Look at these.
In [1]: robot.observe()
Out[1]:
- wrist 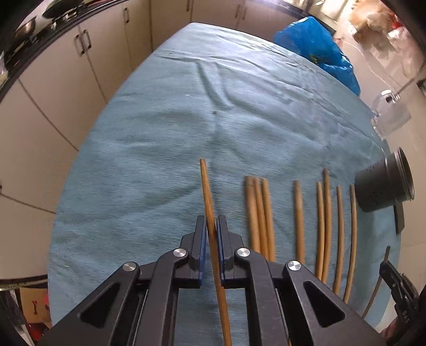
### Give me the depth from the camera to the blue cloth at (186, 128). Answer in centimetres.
Estimated at 16.6 cm.

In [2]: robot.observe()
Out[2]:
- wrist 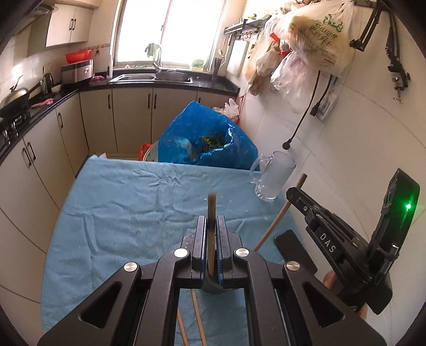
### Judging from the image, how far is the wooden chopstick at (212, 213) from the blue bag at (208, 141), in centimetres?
Somewhere around 73.0 cm.

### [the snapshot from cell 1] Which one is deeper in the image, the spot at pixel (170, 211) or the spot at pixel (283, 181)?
Probably the spot at pixel (283, 181).

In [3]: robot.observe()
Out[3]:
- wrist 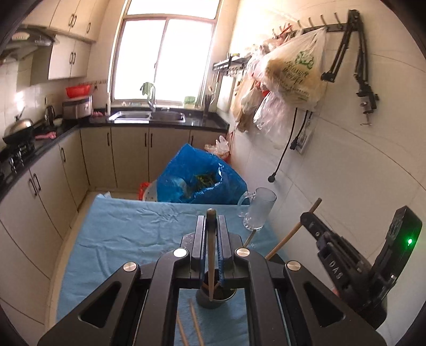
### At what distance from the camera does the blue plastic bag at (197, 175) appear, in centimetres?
Maybe 91.0 cm.

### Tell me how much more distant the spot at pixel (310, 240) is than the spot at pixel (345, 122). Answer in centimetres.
Roughly 13.5 cm farther from the camera.

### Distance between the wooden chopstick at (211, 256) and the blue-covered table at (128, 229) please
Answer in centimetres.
My estimate is 45.7 cm.

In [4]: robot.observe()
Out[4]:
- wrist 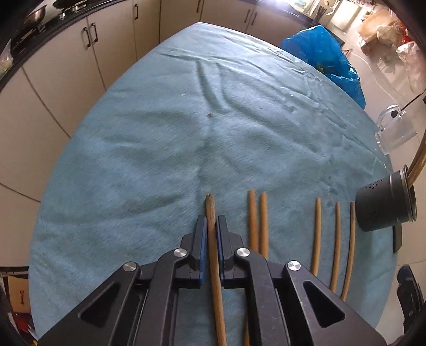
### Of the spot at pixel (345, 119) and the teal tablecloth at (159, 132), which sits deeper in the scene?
The spot at pixel (345, 119) is further away.

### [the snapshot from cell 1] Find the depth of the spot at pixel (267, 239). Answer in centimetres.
The spot at pixel (267, 239) sits about 14.0 cm away.

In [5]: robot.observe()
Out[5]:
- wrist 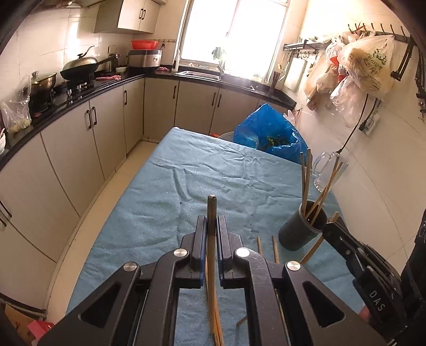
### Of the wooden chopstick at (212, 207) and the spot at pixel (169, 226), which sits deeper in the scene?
It would be the spot at pixel (169, 226).

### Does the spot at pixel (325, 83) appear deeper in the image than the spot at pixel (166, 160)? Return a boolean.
True

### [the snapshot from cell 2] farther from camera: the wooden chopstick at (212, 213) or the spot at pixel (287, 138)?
Probably the spot at pixel (287, 138).

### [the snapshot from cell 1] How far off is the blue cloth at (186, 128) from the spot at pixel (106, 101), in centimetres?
Roughly 108.5 cm in a straight line.

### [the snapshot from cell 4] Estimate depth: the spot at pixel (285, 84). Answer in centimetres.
I'd estimate 22.5 cm.

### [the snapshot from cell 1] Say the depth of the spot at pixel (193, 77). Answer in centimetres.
It's about 19.6 cm away.

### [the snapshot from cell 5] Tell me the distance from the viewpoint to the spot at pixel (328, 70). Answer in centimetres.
Close to 62.6 cm.

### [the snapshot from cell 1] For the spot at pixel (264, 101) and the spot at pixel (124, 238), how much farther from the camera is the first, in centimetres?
I'd say 8.1 cm.

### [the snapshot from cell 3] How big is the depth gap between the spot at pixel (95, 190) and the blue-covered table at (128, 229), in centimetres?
Just about 103.6 cm.

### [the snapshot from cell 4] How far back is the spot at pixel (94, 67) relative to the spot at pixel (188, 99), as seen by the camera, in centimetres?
40.0 cm.

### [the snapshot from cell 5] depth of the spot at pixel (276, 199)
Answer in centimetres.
About 44.7 cm from the camera.

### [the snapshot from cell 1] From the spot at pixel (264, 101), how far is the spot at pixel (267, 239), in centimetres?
Estimated: 17.6 cm.

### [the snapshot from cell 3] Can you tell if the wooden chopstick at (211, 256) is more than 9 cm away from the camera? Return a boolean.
True

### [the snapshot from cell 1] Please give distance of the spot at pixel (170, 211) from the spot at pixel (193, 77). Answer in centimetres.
~18.0 cm

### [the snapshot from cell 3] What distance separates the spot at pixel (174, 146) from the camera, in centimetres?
Approximately 144.6 cm.

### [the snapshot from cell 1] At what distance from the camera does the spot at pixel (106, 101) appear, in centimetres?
85.8 cm, roughly.

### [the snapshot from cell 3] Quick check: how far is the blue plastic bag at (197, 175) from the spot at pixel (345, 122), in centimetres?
That's roughly 76.1 cm.

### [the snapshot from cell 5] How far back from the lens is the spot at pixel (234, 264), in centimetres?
Depth: 7.5 cm.

